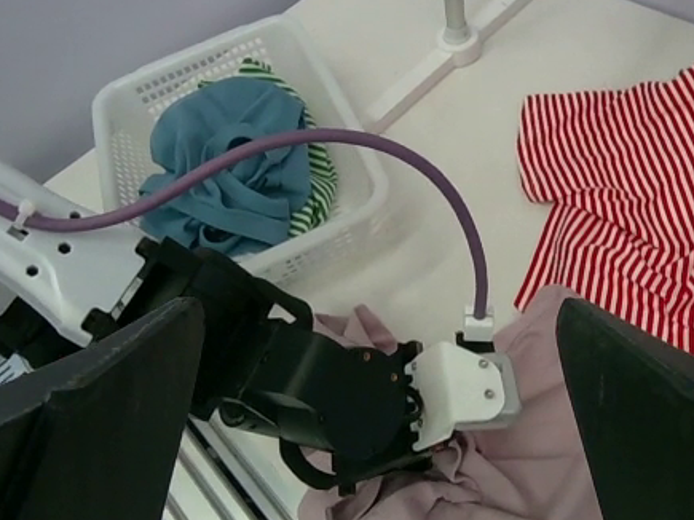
Are the gripper fingertips closer than 0.2 m to the mauve garment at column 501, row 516?
(a) Yes (b) No
(b)
